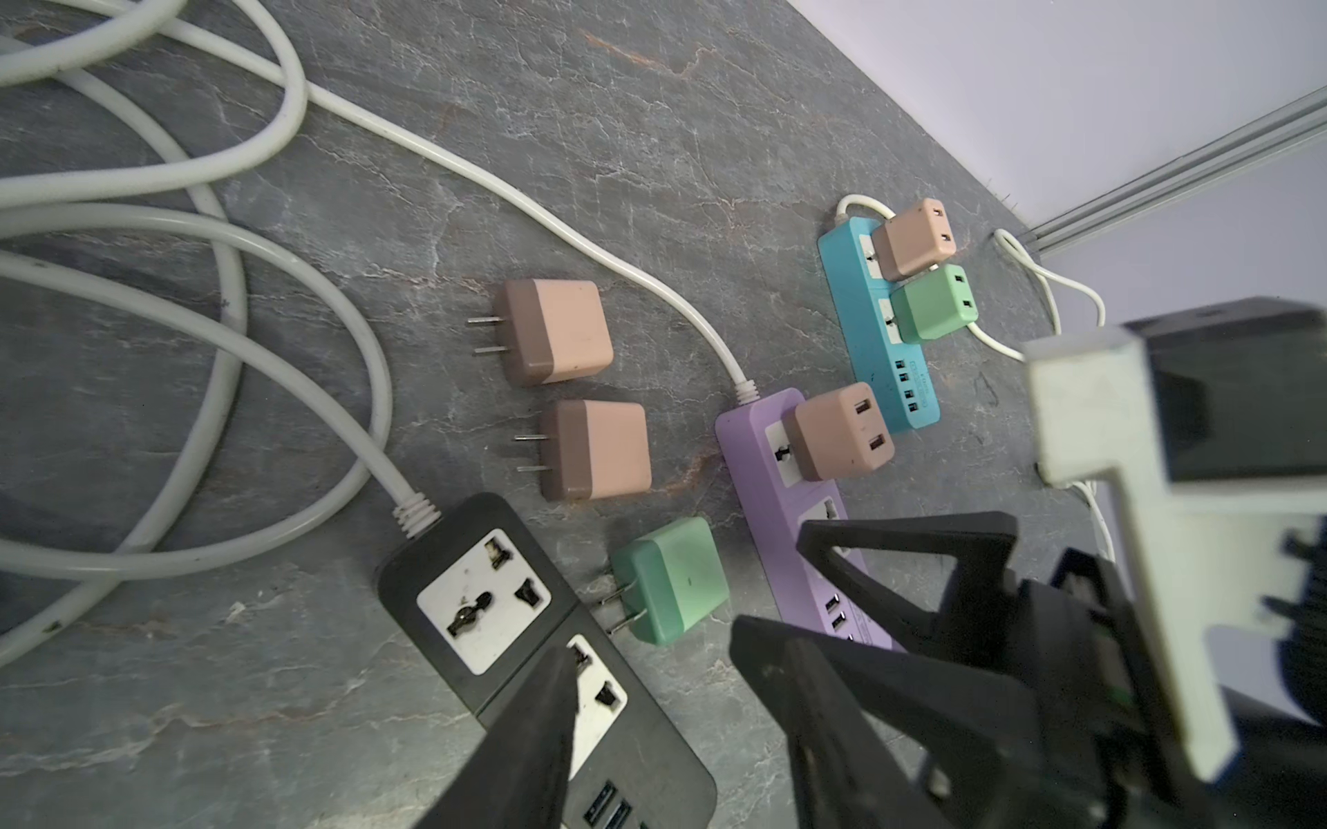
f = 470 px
If a robot told to pick up whichever of the blue power strip at [887, 360] or the green plug at [665, 568] is on the right grabbed the wrong one, which did it grab? Format: JSON
=> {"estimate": "the green plug"}
If the camera fired its flash, would the green plug at [665, 568] catch less of that light than the blue power strip at [887, 360]? Format: JSON
=> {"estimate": "no"}
Which direction, right or left from the camera's perspective, does the green plug at [665, 568] travel if someone pushes it directly away from the blue power strip at [887, 360]? Format: JSON
=> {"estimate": "left"}
If detections are sorted by top-left-origin y in descending order, which comes first, the blue power strip at [887, 360] or the purple power strip at [781, 499]? Format: JSON
=> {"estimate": "the purple power strip"}
Cutting a taut straight cable from the camera to each object, which object, the green plug at [665, 568] or the blue power strip at [887, 360], gets the shorter cable? Format: JSON
=> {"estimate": "the green plug"}
